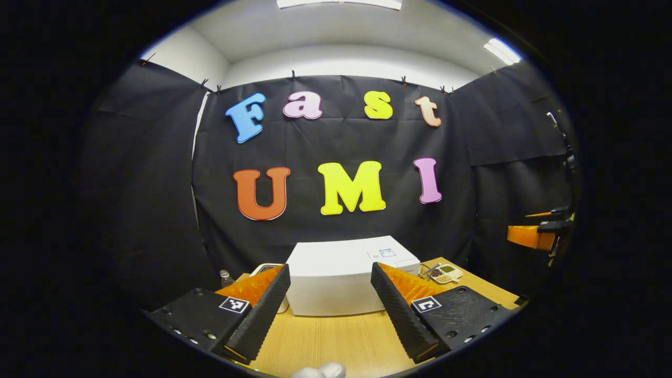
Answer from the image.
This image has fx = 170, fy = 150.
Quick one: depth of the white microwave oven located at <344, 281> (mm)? 370 mm
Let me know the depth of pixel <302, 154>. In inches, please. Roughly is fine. 32 in
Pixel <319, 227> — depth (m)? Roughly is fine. 0.79 m
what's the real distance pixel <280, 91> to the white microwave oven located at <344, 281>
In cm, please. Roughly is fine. 109 cm
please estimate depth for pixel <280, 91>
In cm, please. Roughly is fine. 81 cm
